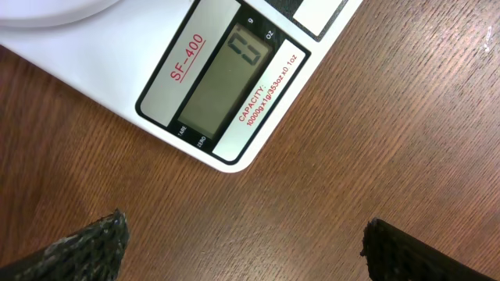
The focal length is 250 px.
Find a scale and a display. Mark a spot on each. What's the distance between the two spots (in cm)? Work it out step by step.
Scale: pixel (197, 66), depth ≈ 11.5 cm
Display: pixel (240, 58), depth ≈ 11.6 cm
Offset across the image ≈ 2.0 cm
Depth offset = 11.6 − 11.5 = 0.1 cm
Straight-line distance = √(offset across the image² + depth offset²) = √(2.0² + 0.1²) = 2.0 cm
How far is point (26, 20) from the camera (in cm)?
10.1
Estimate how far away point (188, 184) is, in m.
0.149
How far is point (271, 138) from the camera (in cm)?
14.4
